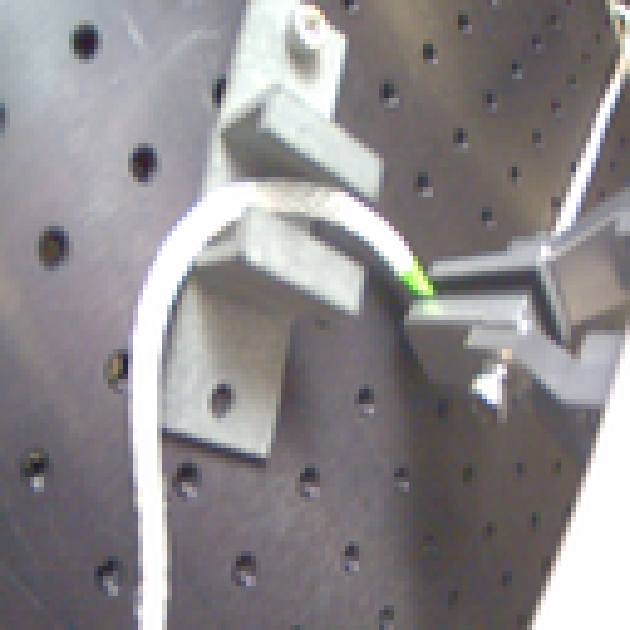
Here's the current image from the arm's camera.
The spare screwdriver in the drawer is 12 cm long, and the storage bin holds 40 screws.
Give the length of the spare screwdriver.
12 cm
Depth of the fixture at pixel (283, 233) from the viewer? (Unit: cm)
~9.8 centimeters.
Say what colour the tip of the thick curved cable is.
The tip of the cable is green.
Let me check the distance from the fixture at pixel (283, 233) to the spot at (223, 115). (Unit: cm)
~3.5 centimeters.
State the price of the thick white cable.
Can't tell from the photo
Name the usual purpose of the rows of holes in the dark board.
Mounting parts and fixtures
From the camera, how far is the spot at (223, 115)? (Unit: cm)
~11.7 centimeters.
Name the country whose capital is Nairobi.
Kenya
